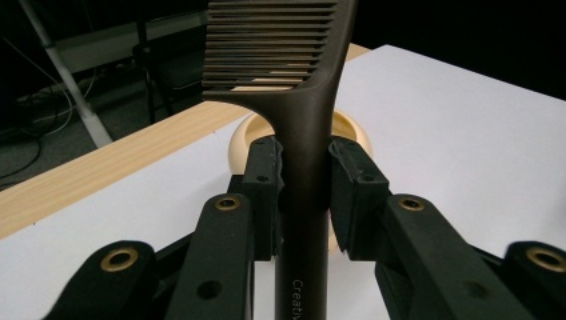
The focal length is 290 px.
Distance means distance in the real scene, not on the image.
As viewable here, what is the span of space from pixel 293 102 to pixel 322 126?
0.013 m

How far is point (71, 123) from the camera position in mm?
1506

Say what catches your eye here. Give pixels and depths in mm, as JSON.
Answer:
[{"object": "comb", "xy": [294, 100], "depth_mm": 98}, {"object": "cup", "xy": [346, 127], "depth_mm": 217}]

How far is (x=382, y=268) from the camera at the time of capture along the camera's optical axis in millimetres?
76

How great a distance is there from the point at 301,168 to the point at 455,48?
107.5 cm

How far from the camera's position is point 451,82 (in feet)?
1.490

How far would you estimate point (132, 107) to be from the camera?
5.299ft

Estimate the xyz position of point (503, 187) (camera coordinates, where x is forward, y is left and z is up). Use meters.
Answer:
(0.297, -0.228, -0.028)

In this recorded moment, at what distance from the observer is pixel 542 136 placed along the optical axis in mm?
357

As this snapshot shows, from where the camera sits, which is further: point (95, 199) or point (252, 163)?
point (95, 199)

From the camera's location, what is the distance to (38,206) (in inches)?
12.19

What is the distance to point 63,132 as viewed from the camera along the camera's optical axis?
4.764 ft

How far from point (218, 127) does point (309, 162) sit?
12.67 inches

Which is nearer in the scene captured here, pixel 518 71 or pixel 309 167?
pixel 309 167

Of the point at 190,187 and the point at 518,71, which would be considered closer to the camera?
the point at 190,187

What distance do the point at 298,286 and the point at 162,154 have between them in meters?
0.315

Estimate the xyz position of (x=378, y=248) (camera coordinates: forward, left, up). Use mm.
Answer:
(80, -26, -24)

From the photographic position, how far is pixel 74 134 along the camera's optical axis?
4.746 ft
